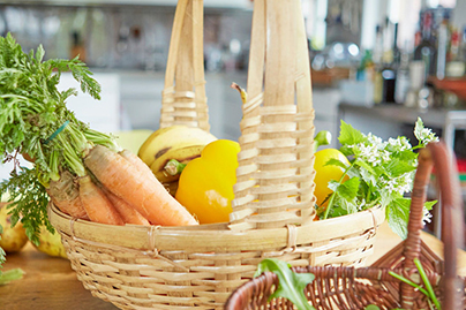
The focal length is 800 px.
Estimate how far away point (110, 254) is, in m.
0.794
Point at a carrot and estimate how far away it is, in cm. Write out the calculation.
Position in the image: (136, 188)
Endpoints: (88, 153), (193, 225)
Span in the image = √((193 − 88)² + (225 − 153)²) = 127 px
Actual span ≈ 13.5 cm
Distance = focal length × actual span ÷ span in the image = 800 × 13.5 ÷ 127 = 85.0 cm
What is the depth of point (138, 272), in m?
0.787
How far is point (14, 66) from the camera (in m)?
0.803
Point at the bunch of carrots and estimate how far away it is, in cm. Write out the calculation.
Position in the image: (117, 193)
Endpoints: (52, 181), (196, 220)
Span in the image = √((196 − 52)² + (220 − 181)²) = 149 px
Actual span ≈ 15.8 cm
Distance = focal length × actual span ÷ span in the image = 800 × 15.8 ÷ 149 = 84.8 cm
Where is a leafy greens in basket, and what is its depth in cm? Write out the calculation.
Position in the image: (376, 174)
Endpoints: (321, 217), (425, 127)
Span in the image = √((425 − 321)² + (217 − 127)²) = 138 px
Actual span ≈ 14.9 cm
Distance = focal length × actual span ÷ span in the image = 800 × 14.9 ÷ 138 = 86.4 cm
